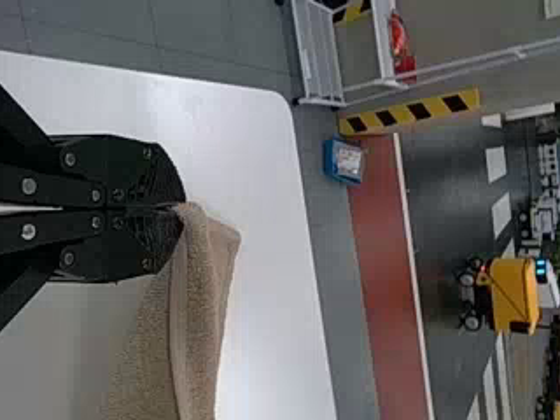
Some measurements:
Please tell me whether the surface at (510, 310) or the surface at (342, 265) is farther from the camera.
The surface at (510, 310).
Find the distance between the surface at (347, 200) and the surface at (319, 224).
0.36 metres.
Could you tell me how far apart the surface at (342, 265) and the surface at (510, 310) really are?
2.68 metres.
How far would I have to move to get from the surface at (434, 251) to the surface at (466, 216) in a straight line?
1.39 metres.
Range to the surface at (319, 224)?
2.05 metres.
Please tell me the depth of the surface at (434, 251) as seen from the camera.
3.57 metres.
